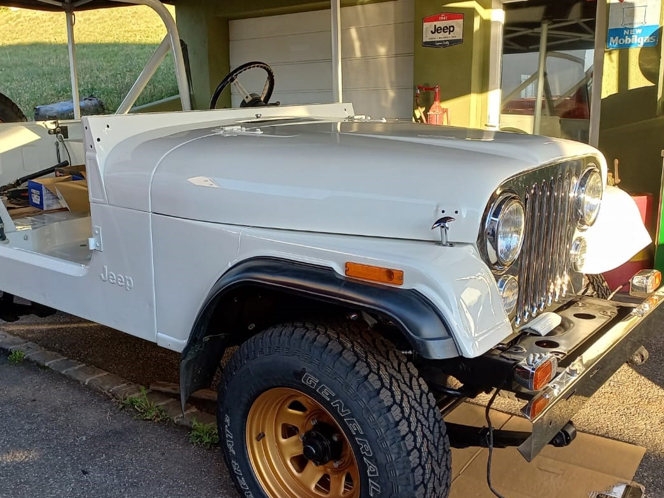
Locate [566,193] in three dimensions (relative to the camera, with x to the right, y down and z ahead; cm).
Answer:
(87, -21, 259)

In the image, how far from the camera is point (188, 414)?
3.41 metres

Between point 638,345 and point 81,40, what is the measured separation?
2468cm

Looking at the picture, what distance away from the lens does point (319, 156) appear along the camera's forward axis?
95.0 inches

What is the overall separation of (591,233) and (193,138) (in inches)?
65.1

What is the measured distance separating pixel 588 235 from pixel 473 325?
1101 mm

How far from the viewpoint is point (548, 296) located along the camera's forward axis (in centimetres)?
255

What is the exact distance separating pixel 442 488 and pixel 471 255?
0.71m

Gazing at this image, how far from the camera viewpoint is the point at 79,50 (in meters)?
22.0

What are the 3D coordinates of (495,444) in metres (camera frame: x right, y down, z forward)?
(0.53, 0.64, 2.27)

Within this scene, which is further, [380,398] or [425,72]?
[425,72]

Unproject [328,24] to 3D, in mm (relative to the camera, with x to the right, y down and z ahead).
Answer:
(-42, -2483, 7710)

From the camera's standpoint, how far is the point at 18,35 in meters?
24.9

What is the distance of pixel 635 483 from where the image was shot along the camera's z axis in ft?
9.05

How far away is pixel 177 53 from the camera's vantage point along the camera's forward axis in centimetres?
433

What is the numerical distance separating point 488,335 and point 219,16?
7.31 metres

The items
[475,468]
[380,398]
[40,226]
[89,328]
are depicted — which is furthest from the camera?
[89,328]

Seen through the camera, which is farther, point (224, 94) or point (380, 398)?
point (224, 94)

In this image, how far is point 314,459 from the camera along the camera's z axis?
7.52 feet

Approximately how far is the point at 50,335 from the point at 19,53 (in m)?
20.0

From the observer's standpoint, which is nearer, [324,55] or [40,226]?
[40,226]

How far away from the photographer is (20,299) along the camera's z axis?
3861mm

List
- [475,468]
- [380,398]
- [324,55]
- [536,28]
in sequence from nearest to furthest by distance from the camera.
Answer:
[380,398] → [475,468] → [536,28] → [324,55]
